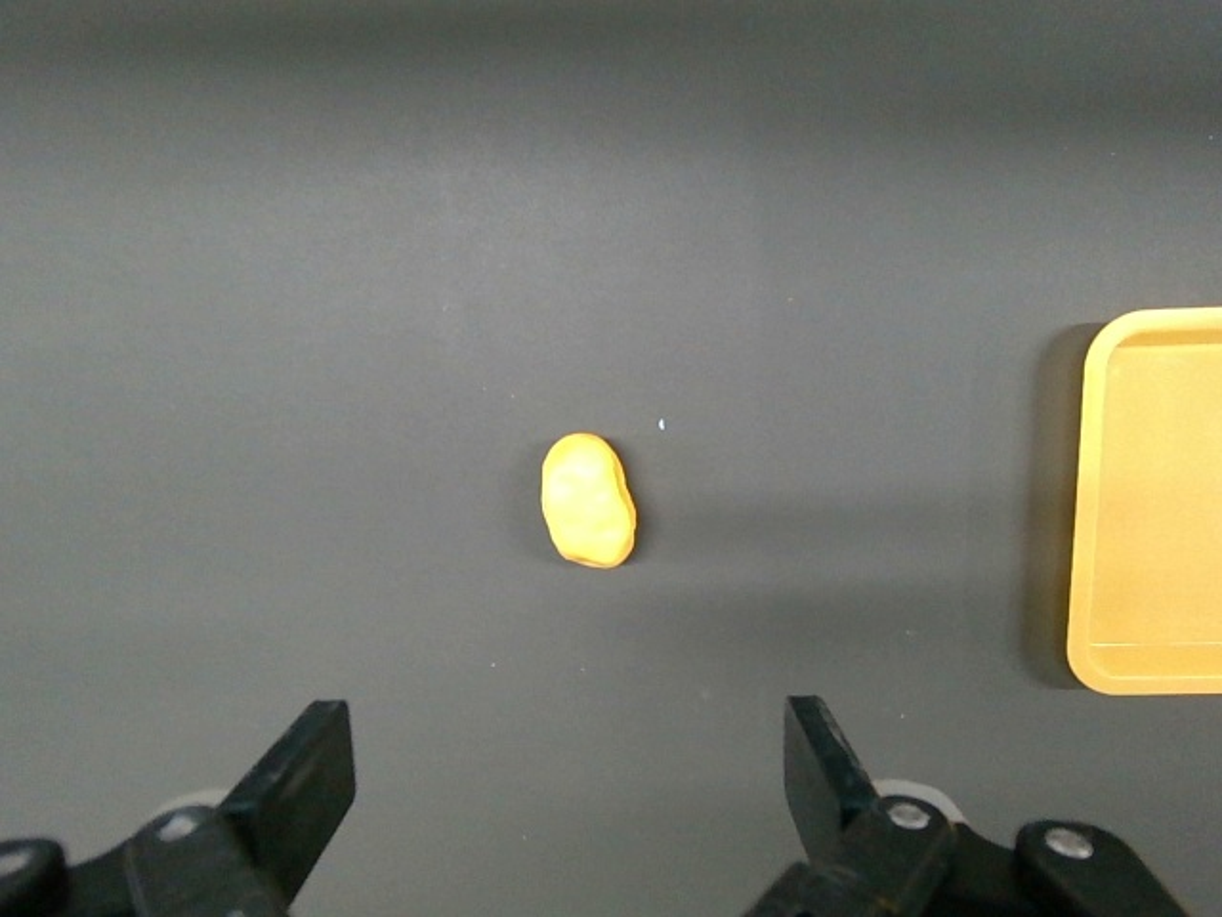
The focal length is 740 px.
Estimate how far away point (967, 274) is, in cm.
49.8
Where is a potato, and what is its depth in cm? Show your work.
Location: (590, 501)
Opposite edges: (566, 437), (609, 567)
Size in the image = √((609 − 566)² + (567 − 437)²) = 137 px
Actual size ≈ 9.2 cm
Depth = focal length × actual size ÷ size in the image = 740 × 9.2 ÷ 137 = 49.7 cm
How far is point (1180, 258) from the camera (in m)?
0.491
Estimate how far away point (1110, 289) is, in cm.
49.5
